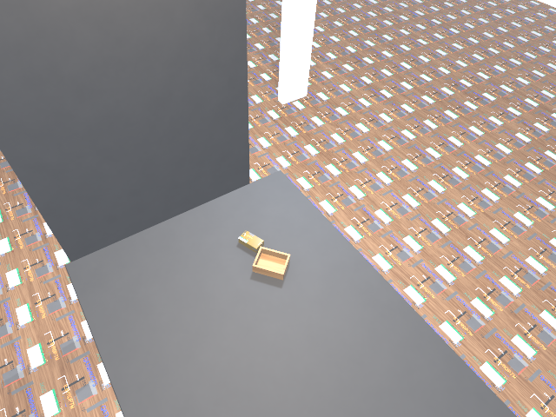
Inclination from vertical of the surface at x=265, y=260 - 89°
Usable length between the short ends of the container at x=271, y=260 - 73 mm
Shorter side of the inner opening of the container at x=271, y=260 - 55 mm
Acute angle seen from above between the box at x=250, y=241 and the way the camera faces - 58°
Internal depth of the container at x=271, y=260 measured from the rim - 22 mm
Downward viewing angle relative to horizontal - 49°
